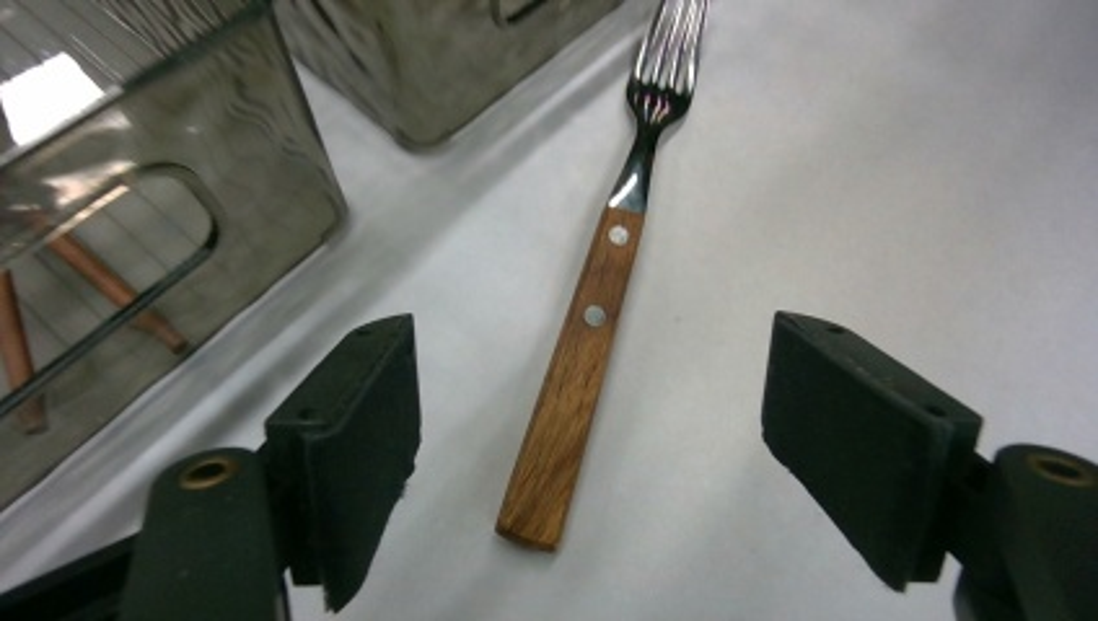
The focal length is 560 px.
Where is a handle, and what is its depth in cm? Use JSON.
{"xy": [532, 518], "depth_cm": 13.5}
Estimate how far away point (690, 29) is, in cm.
22.1
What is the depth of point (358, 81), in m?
0.174
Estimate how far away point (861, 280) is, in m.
0.182
